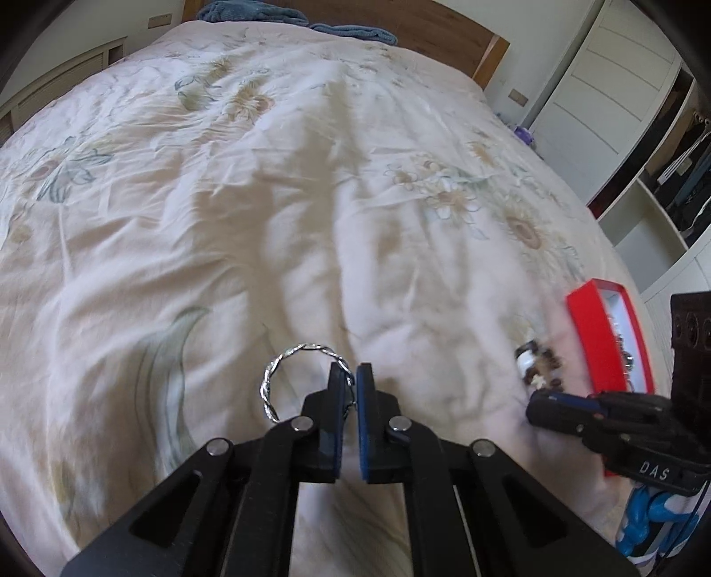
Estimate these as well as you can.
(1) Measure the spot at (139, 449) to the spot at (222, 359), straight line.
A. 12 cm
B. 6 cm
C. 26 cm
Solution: B
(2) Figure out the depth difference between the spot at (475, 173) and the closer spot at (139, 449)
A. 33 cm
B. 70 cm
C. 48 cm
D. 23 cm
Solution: D
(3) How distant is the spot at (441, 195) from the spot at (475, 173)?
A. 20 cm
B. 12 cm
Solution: B
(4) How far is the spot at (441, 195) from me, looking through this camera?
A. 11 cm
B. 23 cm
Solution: B
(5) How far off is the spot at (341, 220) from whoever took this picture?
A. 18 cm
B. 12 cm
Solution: A
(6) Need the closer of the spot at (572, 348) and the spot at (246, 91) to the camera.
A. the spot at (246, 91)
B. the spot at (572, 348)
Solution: B
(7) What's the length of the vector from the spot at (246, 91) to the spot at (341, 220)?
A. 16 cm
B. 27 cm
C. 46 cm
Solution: B
